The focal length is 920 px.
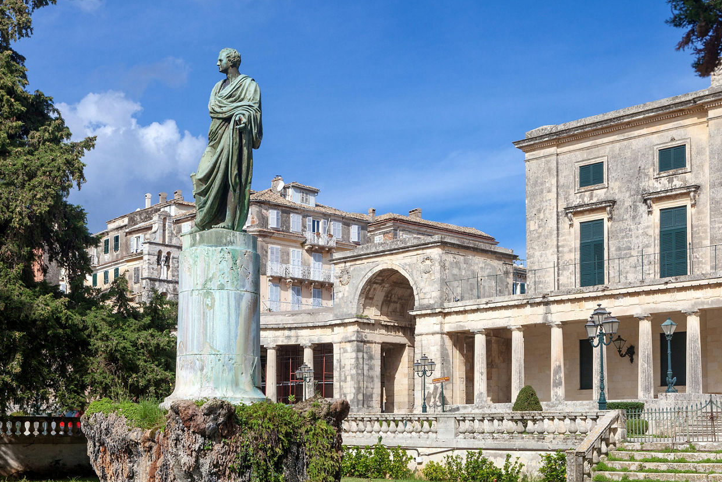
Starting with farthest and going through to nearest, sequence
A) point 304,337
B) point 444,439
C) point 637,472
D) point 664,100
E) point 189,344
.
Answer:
point 304,337
point 664,100
point 444,439
point 637,472
point 189,344

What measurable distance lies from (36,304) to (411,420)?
1024cm

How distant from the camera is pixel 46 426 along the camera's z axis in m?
21.2

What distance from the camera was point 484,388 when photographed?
4114cm

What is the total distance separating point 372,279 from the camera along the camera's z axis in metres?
46.7

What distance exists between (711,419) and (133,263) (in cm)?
5168

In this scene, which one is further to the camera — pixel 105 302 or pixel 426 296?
pixel 426 296

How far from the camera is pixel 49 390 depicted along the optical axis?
23338 mm

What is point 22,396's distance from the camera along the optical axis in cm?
2209

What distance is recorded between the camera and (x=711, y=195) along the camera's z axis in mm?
37121

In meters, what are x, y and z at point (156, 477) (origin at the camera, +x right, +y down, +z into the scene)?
(-2.75, 3.17, 12.31)

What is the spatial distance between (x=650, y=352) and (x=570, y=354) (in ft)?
18.5

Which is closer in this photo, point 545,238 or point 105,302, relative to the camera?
point 105,302

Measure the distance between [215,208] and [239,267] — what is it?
1.07 m

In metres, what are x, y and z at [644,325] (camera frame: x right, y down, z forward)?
(11.08, 3.29, 35.82)

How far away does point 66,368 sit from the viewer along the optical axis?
938 inches

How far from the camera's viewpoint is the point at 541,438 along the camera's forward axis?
2204 centimetres

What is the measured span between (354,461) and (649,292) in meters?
16.4

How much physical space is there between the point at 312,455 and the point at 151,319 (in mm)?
15692

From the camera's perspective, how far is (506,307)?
133 ft

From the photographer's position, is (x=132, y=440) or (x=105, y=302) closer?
(x=132, y=440)

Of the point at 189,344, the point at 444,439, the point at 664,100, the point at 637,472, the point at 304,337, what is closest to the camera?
the point at 189,344

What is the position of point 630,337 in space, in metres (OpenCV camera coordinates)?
(11.54, 4.13, 39.23)
